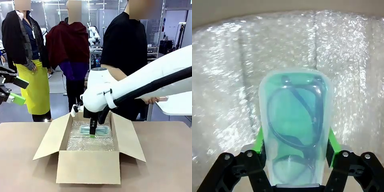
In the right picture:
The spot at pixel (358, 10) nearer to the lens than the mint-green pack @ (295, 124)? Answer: no
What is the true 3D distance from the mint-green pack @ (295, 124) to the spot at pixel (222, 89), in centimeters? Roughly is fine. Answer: approx. 12 centimeters
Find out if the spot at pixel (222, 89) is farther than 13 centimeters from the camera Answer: yes
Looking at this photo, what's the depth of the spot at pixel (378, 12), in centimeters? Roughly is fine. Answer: approx. 13 centimeters
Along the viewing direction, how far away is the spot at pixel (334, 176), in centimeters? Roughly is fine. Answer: approx. 8 centimeters
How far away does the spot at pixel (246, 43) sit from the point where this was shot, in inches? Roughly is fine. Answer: approx. 6 inches
